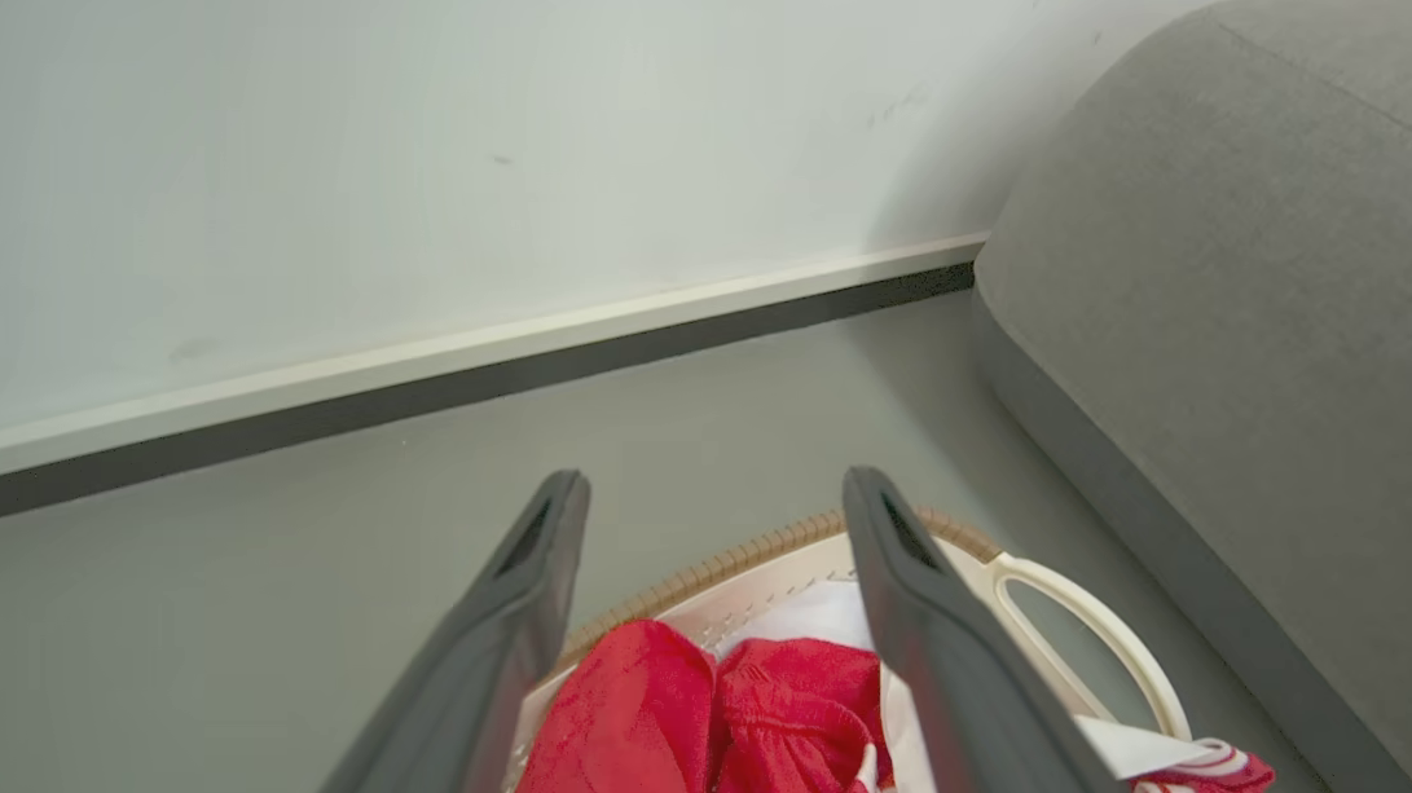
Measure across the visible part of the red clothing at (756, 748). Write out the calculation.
True size ≈ 15.4 cm
Opposite edges: (533, 748), (883, 748)
Size in the image = 883 − 533 = 350 px
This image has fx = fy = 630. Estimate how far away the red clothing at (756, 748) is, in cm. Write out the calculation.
Depth = focal length × true size ÷ size in the image = 630 × 15.4 ÷ 350 = 27.7 cm
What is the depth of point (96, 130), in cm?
27.9
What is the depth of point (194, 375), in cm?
39.4
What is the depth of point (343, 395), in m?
0.451
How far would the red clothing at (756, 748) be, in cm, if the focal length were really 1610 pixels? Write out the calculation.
Depth = focal length × true size ÷ size in the image = 1610 × 15.4 ÷ 350 = 70.8 cm
